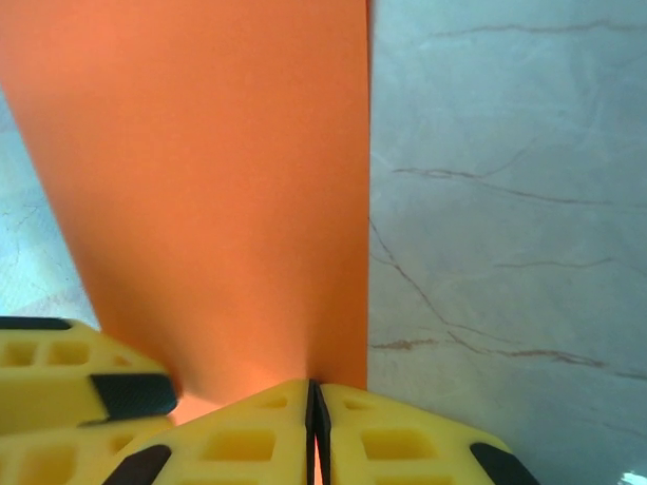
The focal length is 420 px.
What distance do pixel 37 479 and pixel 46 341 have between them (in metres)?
0.04

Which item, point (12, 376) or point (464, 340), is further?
point (12, 376)

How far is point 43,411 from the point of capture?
10.8 centimetres

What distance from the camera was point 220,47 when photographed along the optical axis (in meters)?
0.06

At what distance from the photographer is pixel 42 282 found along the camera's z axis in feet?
0.61

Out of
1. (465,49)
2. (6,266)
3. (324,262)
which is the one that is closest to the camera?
(465,49)

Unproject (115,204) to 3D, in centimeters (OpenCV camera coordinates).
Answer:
(-4.9, -0.9, 9.5)

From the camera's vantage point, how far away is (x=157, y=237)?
0.302ft

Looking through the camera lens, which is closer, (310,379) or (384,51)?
(384,51)

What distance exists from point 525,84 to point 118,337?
130 mm

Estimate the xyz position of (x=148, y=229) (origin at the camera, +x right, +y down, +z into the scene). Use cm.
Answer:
(-4.0, -0.3, 9.3)

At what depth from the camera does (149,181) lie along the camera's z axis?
0.09 meters

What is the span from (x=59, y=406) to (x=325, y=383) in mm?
77

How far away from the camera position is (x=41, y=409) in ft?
0.35

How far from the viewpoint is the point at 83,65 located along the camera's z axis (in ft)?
0.27

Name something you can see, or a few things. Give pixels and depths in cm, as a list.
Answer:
- paper (203, 169): 7.6 cm

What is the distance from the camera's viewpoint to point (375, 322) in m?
0.07
